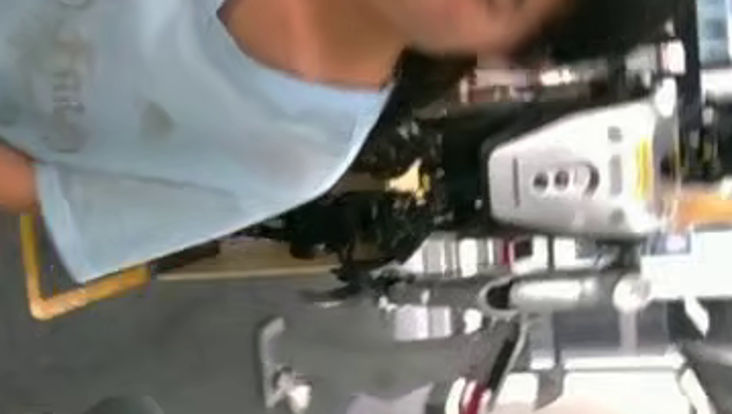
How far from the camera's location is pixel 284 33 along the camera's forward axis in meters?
0.75

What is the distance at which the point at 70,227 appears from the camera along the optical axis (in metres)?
0.82

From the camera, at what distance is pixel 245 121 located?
77.3cm

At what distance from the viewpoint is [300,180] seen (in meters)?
0.79

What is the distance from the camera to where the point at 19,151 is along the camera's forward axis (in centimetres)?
81.0

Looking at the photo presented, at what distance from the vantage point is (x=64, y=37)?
0.78 metres

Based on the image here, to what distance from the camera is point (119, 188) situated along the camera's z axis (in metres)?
0.81
